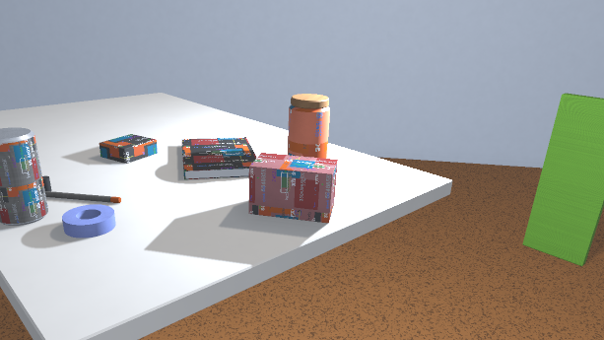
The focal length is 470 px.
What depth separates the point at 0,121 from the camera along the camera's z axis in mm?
1124

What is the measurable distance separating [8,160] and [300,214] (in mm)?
392

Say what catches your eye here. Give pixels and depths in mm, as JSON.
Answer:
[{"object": "jar", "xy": [308, 125], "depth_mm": 850}, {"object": "box", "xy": [128, 148], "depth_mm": 869}, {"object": "can", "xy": [14, 175], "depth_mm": 591}]

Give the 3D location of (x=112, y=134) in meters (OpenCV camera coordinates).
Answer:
(-0.435, -0.081, 1.057)

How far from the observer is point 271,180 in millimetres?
662

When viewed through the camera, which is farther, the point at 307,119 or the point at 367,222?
the point at 307,119

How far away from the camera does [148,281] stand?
0.506m

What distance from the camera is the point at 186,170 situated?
2.632 ft

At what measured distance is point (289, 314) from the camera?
1.923 meters

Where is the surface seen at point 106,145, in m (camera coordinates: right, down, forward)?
(-0.375, -0.047, 0.883)

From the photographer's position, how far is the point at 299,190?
66.0 centimetres

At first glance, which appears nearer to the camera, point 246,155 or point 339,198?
point 339,198

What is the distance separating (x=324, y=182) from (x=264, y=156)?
112mm

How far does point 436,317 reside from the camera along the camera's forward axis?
1963 mm

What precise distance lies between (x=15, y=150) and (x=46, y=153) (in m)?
0.356

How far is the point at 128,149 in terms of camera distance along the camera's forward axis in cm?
87.0

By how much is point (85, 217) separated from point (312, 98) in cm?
44.2

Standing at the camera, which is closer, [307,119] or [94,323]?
[94,323]
